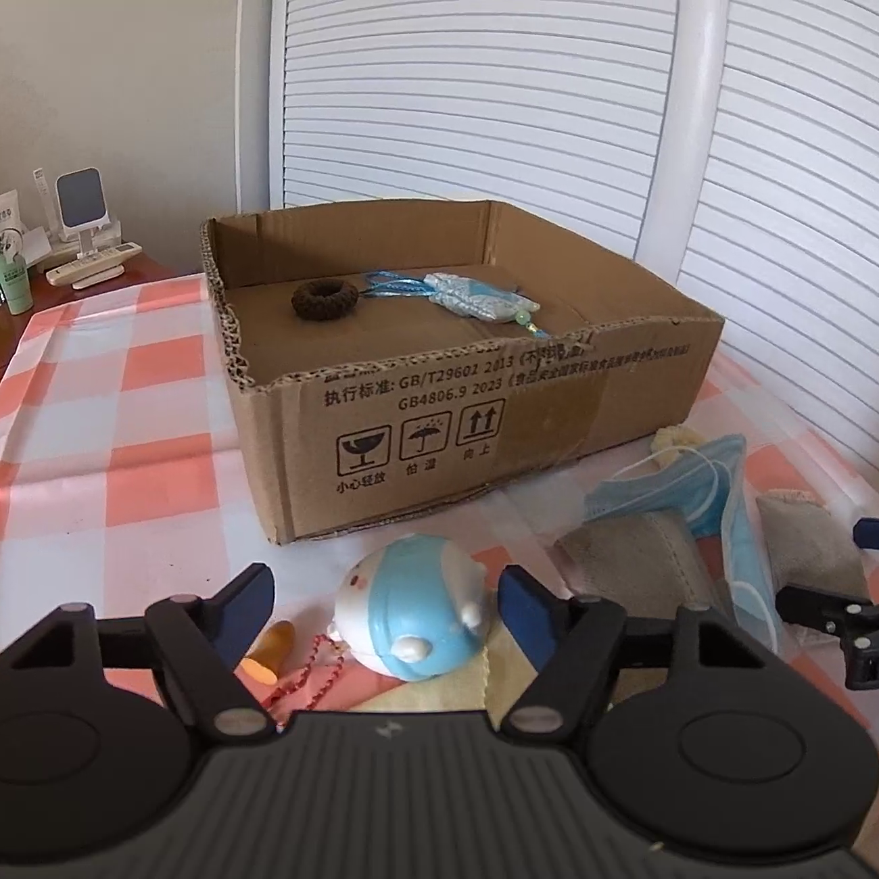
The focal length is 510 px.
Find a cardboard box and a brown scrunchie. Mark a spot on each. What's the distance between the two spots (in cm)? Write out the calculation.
Cardboard box: at (502, 419), depth ≈ 19.9 cm
Brown scrunchie: at (324, 297), depth ≈ 31.2 cm
Difference in the image plane ≈ 12.3 cm
Depth difference = 31.2 − 19.9 = 11.3 cm
Total distance = √(difference in the image plane² + depth difference²) = √(12.3² + 11.3²) = 16.7 cm
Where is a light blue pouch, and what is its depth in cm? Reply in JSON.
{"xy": [478, 297], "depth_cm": 30.3}
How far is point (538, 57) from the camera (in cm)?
43.1
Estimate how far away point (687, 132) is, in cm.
33.9
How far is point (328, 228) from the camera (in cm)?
36.1
